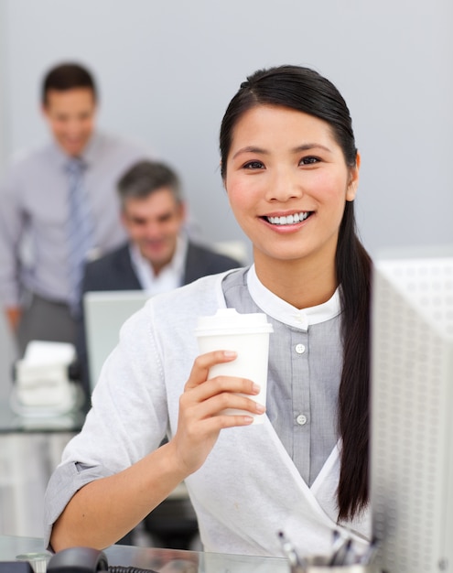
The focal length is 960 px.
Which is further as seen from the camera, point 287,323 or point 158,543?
point 158,543

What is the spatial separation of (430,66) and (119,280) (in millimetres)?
1671

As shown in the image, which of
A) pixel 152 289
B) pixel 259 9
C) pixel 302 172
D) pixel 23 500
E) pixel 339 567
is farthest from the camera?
pixel 259 9

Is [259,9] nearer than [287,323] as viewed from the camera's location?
No

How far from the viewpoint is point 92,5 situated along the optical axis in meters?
4.63

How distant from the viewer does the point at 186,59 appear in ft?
14.7

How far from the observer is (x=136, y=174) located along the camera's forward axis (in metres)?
3.51

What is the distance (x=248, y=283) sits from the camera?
4.85 feet

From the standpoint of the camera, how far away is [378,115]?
4004 mm

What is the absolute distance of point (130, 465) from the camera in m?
1.36

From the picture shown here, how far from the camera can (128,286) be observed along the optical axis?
338cm

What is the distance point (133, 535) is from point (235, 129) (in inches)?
66.1

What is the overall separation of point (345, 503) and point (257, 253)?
385 mm

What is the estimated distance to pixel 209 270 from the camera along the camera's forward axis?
3.26m

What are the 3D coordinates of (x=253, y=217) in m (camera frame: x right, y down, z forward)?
(0.04, -0.10, 1.34)

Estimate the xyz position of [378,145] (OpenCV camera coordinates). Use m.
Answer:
(0.65, -0.60, 4.09)

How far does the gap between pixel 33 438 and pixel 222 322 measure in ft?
5.53

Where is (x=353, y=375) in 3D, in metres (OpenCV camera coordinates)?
(0.18, 0.13, 1.36)

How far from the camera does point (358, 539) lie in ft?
3.54

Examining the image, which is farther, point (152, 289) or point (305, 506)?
point (152, 289)

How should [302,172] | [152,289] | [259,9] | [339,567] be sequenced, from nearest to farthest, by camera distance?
[339,567], [302,172], [152,289], [259,9]

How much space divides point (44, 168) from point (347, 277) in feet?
10.5

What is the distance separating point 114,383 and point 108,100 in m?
3.48
